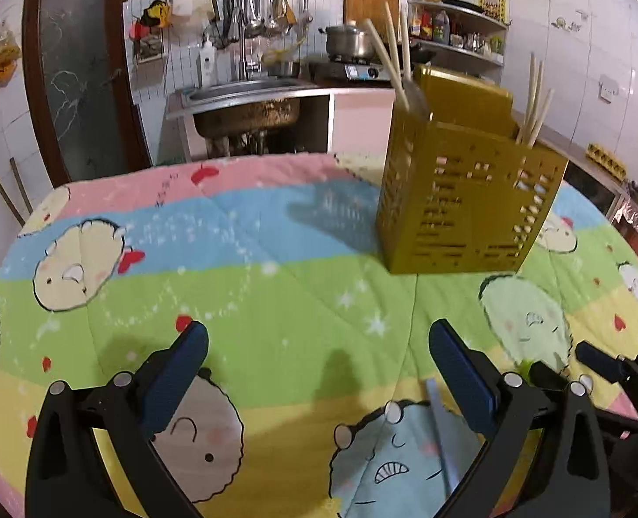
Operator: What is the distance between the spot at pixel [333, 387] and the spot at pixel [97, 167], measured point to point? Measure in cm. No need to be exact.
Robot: Approximately 165cm.
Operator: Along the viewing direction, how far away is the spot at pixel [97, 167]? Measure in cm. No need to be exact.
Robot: Estimated at 107cm.
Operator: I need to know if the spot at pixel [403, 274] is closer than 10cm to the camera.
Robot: no
